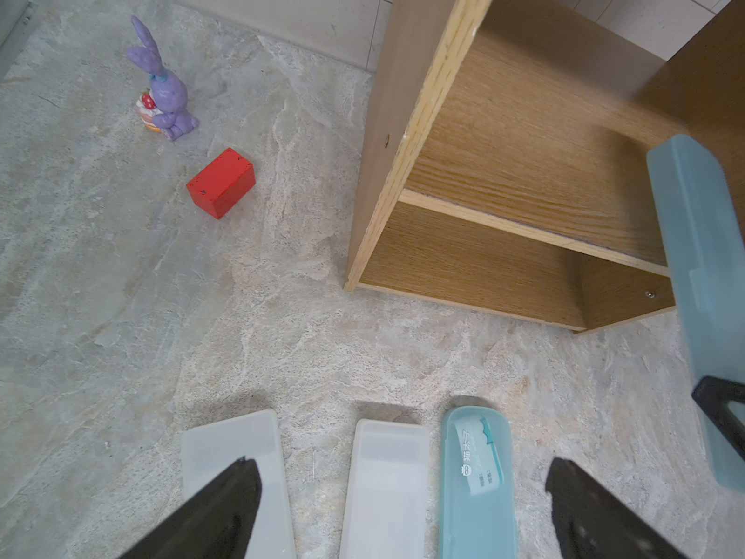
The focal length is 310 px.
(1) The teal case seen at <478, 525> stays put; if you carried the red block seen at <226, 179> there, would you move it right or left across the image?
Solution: Right
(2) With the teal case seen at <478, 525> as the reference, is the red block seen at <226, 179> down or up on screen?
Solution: Up
